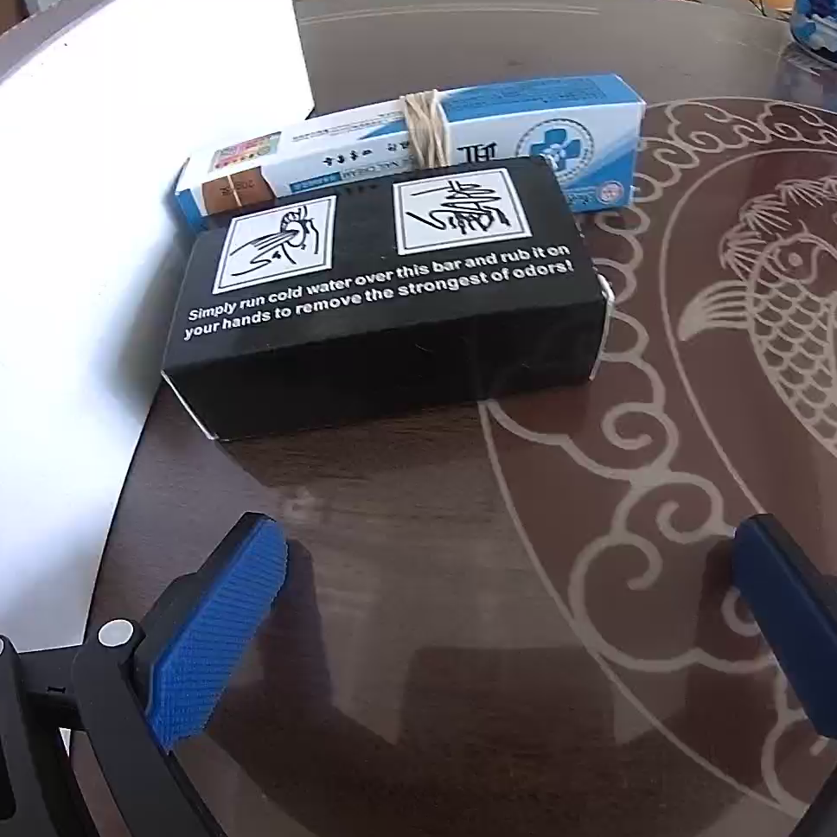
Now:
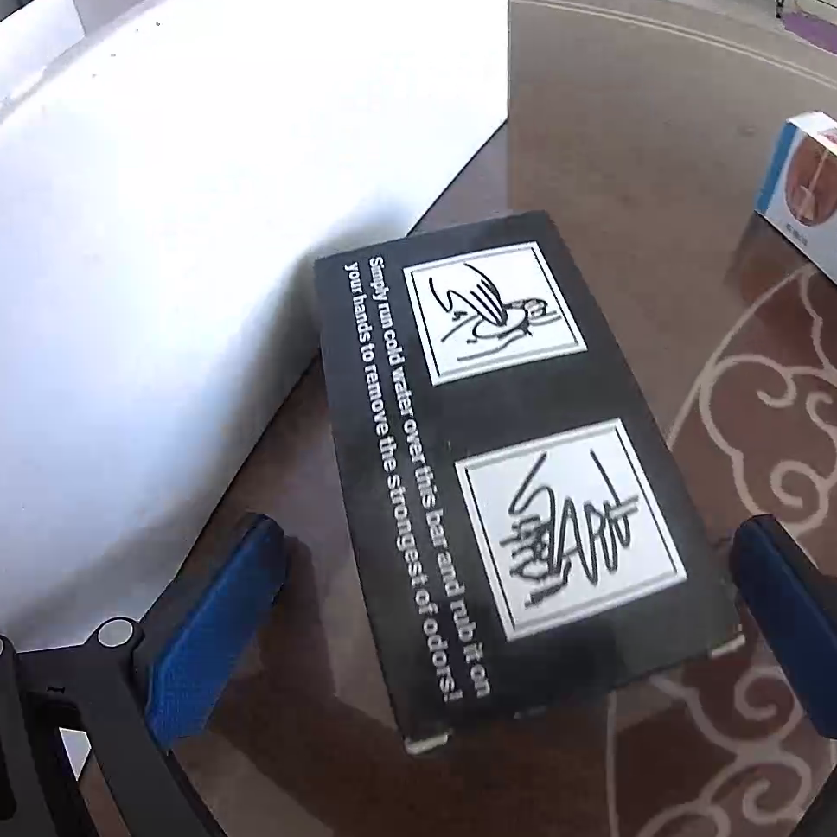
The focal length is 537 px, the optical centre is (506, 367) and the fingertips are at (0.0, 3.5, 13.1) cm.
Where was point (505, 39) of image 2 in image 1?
[300, 49]
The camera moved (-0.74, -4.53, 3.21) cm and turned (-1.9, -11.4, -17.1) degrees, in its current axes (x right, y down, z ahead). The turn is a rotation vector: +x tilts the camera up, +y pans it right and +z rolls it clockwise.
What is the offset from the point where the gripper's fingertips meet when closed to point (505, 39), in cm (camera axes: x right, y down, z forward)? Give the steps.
Same point in image 1: (300, 49)
Lens distortion: too large to triangulate
Depth ≈ 17.0 cm
Right of the camera ≈ 0.0 cm
Down from the camera ≈ -12.0 cm
Offset = (right, down, depth) − fingertips = (0.0, -12.0, 17.0) − (0.0, 3.5, 13.1) = (0.0, -15.5, 3.9) cm
Between the fingers? no
